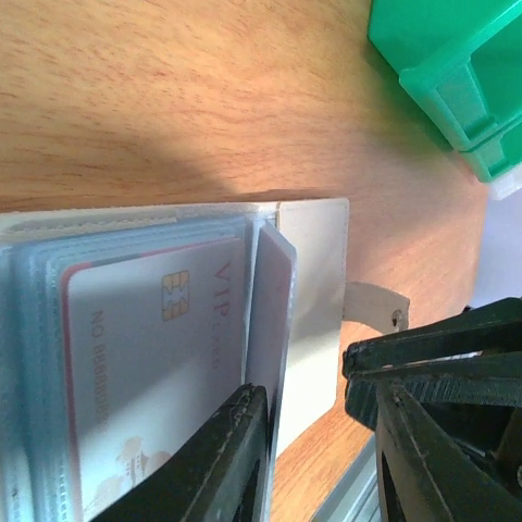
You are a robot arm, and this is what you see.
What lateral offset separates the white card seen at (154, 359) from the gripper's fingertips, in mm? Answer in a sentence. The left/right gap between the gripper fingers and the white card seen at (154, 359) measures 39 mm left.
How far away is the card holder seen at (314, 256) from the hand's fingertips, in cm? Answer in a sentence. Right now, the card holder seen at (314, 256) is 8.4 cm from the gripper tips.
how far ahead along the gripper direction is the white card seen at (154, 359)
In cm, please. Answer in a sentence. Only counting the approach direction, the white card seen at (154, 359) is forward of the fingertip plane by 0.6 cm.
